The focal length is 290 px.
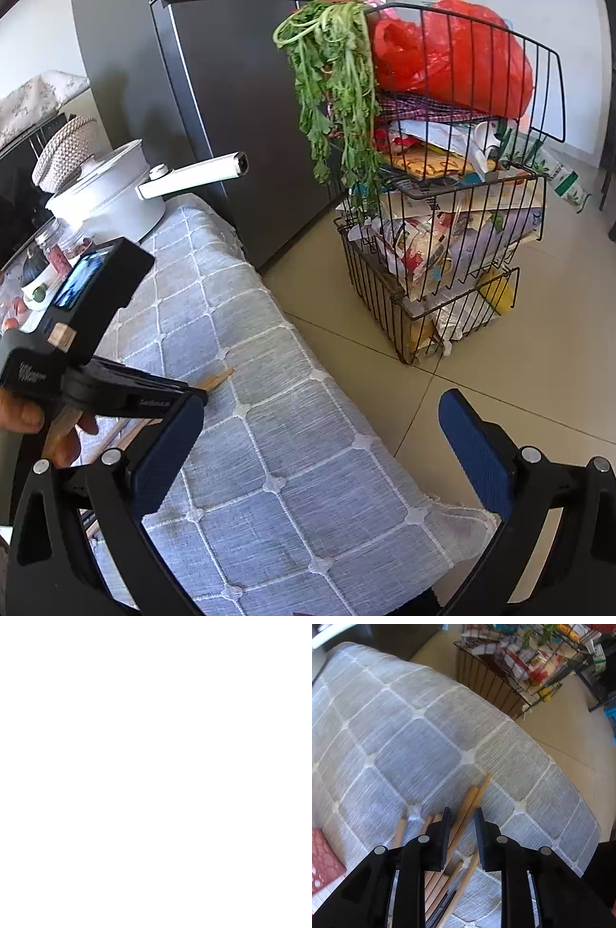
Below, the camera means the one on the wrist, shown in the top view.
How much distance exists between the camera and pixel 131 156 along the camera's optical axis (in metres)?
0.40

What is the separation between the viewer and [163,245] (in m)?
0.46

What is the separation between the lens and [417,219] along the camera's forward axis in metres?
0.34

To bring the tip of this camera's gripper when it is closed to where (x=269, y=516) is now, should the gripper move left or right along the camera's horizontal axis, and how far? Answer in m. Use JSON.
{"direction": "left", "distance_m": 0.037}

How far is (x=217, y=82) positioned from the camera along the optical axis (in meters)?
0.46

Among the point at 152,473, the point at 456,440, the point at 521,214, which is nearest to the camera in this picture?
the point at 152,473

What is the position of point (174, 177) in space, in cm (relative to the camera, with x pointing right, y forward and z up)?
(-22.6, 41.9, 21.8)

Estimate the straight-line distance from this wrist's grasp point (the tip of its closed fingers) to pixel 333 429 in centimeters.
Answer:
9.6

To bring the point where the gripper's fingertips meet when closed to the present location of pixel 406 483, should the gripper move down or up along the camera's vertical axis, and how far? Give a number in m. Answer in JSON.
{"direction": "down", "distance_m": 0.085}

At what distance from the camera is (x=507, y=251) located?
15.19 inches

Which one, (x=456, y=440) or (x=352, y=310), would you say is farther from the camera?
(x=352, y=310)

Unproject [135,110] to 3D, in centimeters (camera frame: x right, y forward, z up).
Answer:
(-47.1, 55.0, 53.3)

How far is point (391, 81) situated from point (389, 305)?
354 millimetres

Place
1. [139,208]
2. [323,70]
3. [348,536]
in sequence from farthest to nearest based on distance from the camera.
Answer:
[139,208]
[323,70]
[348,536]

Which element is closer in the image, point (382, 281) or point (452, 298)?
point (452, 298)

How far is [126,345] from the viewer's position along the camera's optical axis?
32.3cm

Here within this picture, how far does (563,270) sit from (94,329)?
105.1 centimetres

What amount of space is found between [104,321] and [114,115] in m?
0.93

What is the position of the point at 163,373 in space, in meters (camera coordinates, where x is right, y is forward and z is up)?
(-0.155, 0.281, -0.070)

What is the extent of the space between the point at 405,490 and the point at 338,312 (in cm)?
55.7

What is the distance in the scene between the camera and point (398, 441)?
486 millimetres

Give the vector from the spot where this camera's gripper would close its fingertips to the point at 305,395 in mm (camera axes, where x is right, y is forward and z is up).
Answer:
(-9, 104, -33)

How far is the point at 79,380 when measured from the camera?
0.368 ft

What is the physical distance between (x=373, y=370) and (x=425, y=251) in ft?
1.05

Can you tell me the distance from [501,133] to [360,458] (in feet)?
1.20

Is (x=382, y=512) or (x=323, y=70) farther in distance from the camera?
(x=323, y=70)

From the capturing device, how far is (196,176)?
0.41 metres
